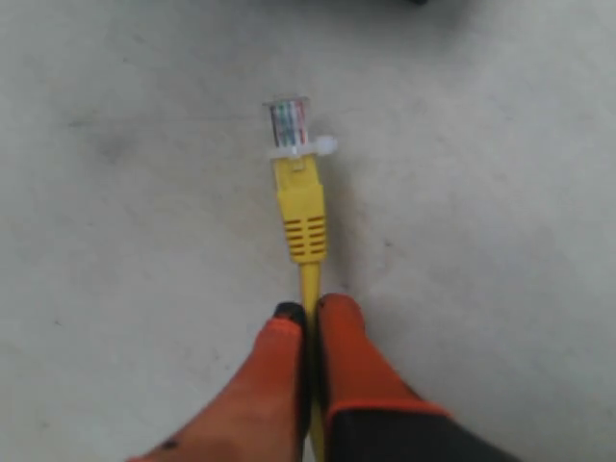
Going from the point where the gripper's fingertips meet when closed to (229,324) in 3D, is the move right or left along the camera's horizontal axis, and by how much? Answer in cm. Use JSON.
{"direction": "left", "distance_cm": 2.5}

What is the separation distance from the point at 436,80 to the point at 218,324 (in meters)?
0.095

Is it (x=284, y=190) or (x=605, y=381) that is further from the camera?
(x=605, y=381)

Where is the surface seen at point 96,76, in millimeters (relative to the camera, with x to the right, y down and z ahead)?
(-58, -37, 132)

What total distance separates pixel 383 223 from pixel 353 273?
17 millimetres

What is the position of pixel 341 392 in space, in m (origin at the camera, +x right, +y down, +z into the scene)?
(0.006, 0.029, 0.077)

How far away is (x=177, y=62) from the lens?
0.130m

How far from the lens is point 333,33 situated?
126 mm

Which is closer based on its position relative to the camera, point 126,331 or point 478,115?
point 478,115

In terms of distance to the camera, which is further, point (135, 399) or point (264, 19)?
point (135, 399)

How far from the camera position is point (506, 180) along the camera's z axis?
0.131 m

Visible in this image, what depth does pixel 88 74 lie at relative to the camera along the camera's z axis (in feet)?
0.432

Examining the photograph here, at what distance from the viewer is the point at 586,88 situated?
12.5 cm

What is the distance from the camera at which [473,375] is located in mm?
145

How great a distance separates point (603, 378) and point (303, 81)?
12.4 centimetres

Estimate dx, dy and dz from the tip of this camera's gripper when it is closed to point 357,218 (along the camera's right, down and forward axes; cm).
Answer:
(1.3, -3.1, 1.6)

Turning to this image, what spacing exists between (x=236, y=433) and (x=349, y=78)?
9.3 centimetres

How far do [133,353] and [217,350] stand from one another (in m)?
0.027

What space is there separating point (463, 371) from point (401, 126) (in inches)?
2.99

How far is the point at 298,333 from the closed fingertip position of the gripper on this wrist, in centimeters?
2.4

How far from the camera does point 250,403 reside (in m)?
0.074

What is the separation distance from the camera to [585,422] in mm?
146

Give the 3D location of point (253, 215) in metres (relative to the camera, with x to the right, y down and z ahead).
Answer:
(-0.015, 0.001, 0.138)

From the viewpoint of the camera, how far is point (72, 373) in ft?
0.502

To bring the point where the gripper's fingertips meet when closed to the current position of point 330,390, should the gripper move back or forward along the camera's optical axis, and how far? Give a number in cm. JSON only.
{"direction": "back", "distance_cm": 4.0}
